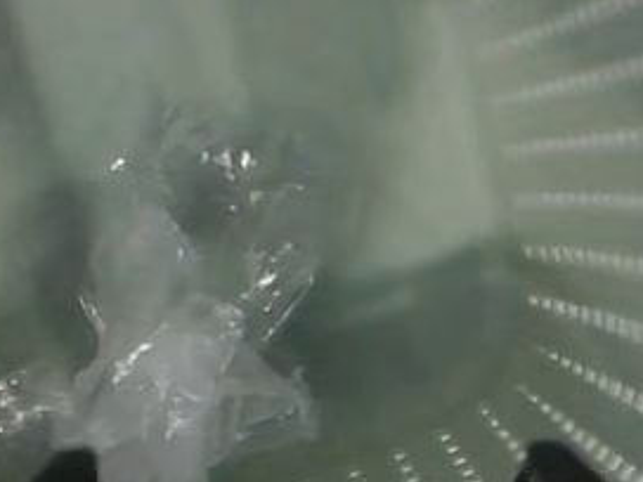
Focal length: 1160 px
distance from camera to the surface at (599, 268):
8.4 in
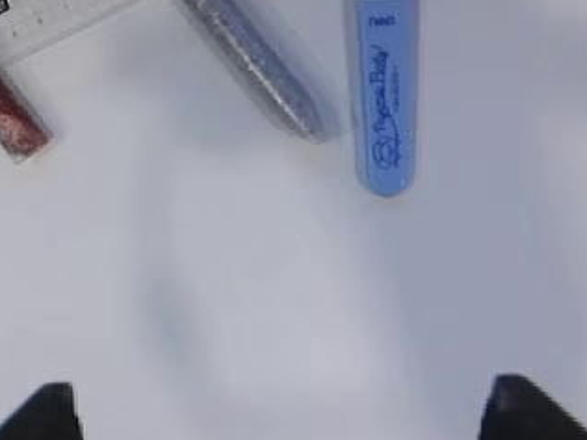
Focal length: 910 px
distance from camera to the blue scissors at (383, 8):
12.3 in
